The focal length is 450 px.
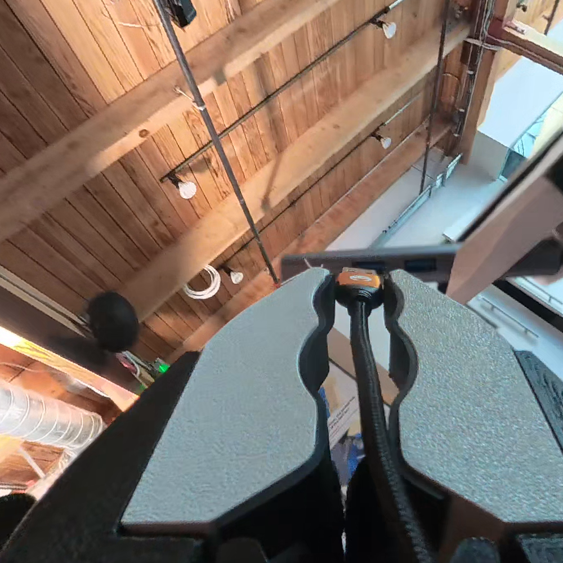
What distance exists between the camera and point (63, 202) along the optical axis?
10.017 feet

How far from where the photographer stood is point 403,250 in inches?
6.87

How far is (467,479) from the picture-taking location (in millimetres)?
62

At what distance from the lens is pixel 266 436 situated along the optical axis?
0.076 metres

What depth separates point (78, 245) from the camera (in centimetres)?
331.3

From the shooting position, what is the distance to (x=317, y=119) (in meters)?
4.223

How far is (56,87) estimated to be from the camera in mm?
2639
